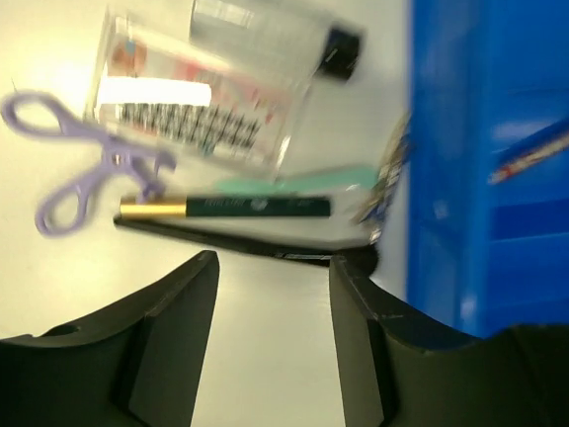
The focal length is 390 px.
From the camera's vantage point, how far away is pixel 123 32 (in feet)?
0.72

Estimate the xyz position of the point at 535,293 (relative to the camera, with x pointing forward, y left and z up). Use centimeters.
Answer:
(29.6, -19.5, -6.2)

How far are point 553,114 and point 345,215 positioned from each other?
15.6 cm

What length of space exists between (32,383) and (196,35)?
20.8cm

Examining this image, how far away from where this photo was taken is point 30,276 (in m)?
0.25

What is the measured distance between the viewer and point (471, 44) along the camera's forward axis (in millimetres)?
173

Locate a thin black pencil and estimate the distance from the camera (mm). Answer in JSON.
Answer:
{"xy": [238, 240], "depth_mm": 258}

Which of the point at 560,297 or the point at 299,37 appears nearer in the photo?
the point at 299,37

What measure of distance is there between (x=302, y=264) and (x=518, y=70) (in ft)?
0.62

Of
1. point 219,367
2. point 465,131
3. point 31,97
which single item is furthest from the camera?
point 219,367

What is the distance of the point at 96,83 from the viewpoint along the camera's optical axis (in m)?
0.23

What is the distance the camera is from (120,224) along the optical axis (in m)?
0.24

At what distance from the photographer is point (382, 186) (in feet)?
0.85

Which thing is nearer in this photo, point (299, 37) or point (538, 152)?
point (299, 37)

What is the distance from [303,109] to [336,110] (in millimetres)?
21

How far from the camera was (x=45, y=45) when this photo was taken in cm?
21.8

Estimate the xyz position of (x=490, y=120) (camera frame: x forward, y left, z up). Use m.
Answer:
(0.173, -0.092, 0.042)

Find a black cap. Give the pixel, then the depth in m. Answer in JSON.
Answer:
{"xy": [340, 54], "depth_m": 0.208}

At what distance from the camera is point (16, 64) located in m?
0.22
